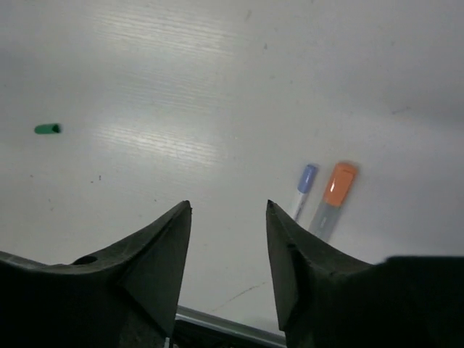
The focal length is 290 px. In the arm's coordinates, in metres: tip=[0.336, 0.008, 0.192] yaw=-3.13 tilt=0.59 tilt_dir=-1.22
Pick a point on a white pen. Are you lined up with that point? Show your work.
White pen: pixel (309, 172)
Going straight down, the gripper lands at: (270, 137)
Error right in the picture ≈ 0.045 m
Error up in the picture ≈ -0.037 m
Picture right, in the arm's axes = (cos(yaw), sin(yaw)) = (cos(-3.13), sin(-3.13)) = (-1.000, -0.012)
Picture up, in the arm's axes = (-sin(yaw), cos(yaw)) = (0.012, -1.000)
Move = error right · picture right + error up · picture up = 0.045 · (-1.000, -0.012) + (-0.037) · (0.012, -1.000) = (-0.045, 0.036) m
Goal = tip + move = (0.336, 0.008) + (-0.045, 0.036) = (0.291, 0.044) m
Length of the move = √((-0.045)² + 0.036²) = 0.058 m
Lined up (within 0.02 m)? 0.058 ≥ 0.02, so no
